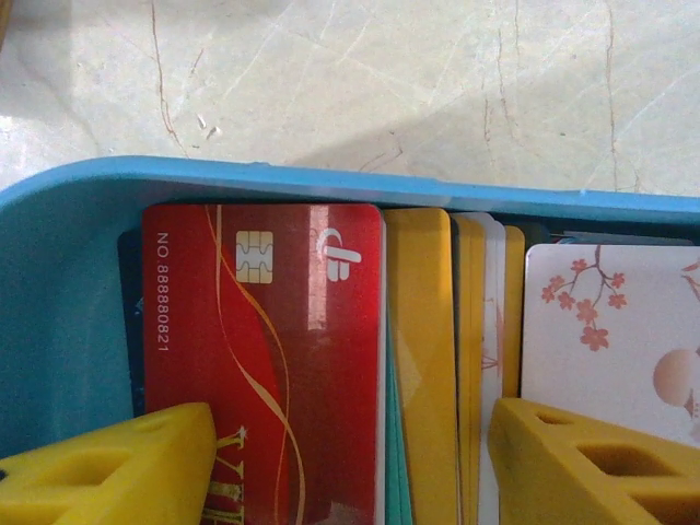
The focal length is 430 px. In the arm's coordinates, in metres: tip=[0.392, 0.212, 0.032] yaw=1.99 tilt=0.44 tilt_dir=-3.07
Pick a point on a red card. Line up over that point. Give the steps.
Red card: pixel (263, 361)
Where the gripper would land: (351, 426)
Error right in the picture ≈ -0.018 m
Error up in the picture ≈ 0.016 m
Picture right, in the arm's axes = (cos(yaw), sin(yaw)) = (cos(1.99), sin(1.99)) = (-0.407, 0.913)
Picture up, in the arm's axes = (-sin(yaw), cos(yaw)) = (-0.913, -0.407)
Move = error right * picture right + error up * picture up = -0.018 * (-0.407, 0.913) + 0.016 * (-0.913, -0.407) = (-0.007, -0.023) m
New position = tip + move = (0.392, 0.212) + (-0.007, -0.023) = (0.385, 0.189) m
Length of the move = sqrt((-0.007)^2 + (-0.023)^2) = 0.024 m
Lined up to begin with (within 0.02 m)? 0.024 >= 0.02, so no
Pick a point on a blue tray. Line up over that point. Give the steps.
Blue tray: pixel (328, 181)
Where the gripper would land: (351, 426)
Error right in the picture ≈ -0.007 m
Error up in the picture ≈ 0.049 m
Picture right, in the arm's axes = (cos(yaw), sin(yaw)) = (cos(1.99), sin(1.99)) = (-0.407, 0.913)
Picture up, in the arm's axes = (-sin(yaw), cos(yaw)) = (-0.913, -0.407)
Move = error right * picture right + error up * picture up = -0.007 * (-0.407, 0.913) + 0.049 * (-0.913, -0.407) = (-0.042, -0.026) m
New position = tip + move = (0.392, 0.212) + (-0.042, -0.026) = (0.350, 0.186) m
Length of the move = sqrt((-0.042)^2 + (-0.026)^2) = 0.049 m
Lined up to begin with (within 0.02 m)? 0.049 >= 0.02, so no
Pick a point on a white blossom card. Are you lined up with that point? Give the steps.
White blossom card: pixel (613, 328)
Where the gripper would land: (351, 426)
Error right in the picture ≈ 0.053 m
Error up in the picture ≈ 0.021 m
Picture right, in the arm's axes = (cos(yaw), sin(yaw)) = (cos(1.99), sin(1.99)) = (-0.407, 0.913)
Picture up, in the arm's axes = (-sin(yaw), cos(yaw)) = (-0.913, -0.407)
Move = error right * picture right + error up * picture up = 0.053 * (-0.407, 0.913) + 0.021 * (-0.913, -0.407) = (-0.041, 0.040) m
New position = tip + move = (0.392, 0.212) + (-0.041, 0.040) = (0.351, 0.252) m
Length of the move = sqrt((-0.041)^2 + 0.040^2) = 0.057 m
Lined up (within 0.02 m)? 0.057 >= 0.02, so no
